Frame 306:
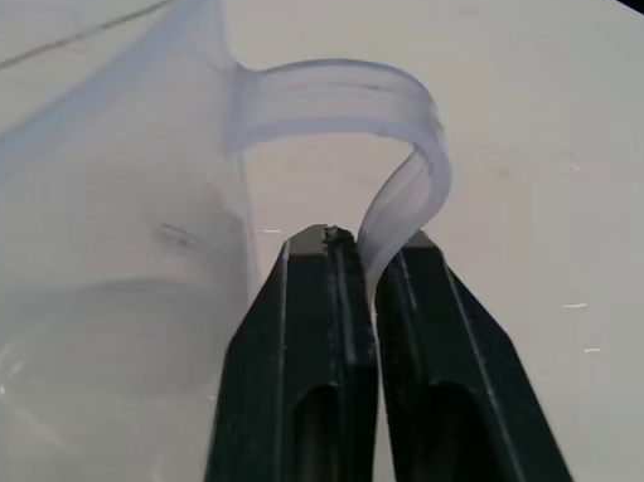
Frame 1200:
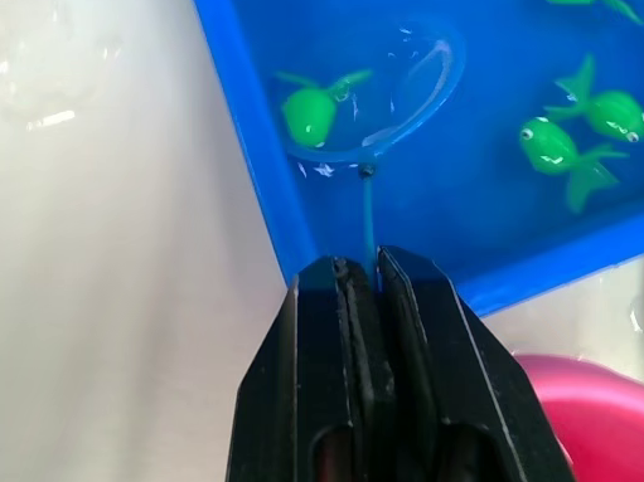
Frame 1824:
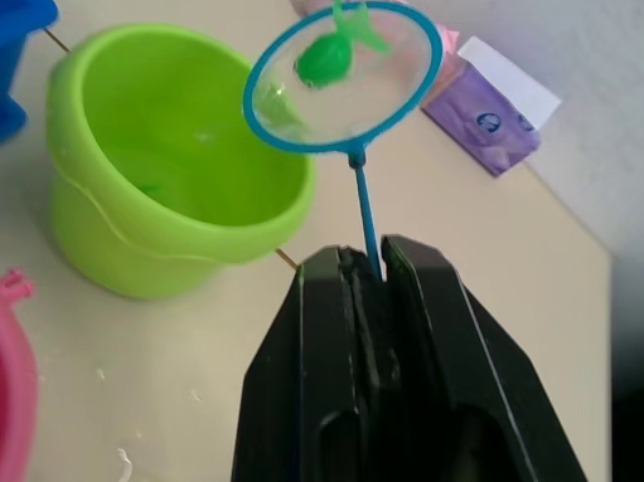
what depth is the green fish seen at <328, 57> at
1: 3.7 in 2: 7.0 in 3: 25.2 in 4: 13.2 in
2
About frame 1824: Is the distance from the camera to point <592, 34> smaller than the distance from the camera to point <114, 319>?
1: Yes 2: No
2
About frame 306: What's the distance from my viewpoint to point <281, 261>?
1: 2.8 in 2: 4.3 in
1
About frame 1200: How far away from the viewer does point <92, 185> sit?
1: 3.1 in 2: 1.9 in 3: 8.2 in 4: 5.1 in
3
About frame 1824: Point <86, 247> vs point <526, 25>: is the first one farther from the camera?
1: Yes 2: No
2
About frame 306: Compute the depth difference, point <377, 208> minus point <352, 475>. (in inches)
0.8 in
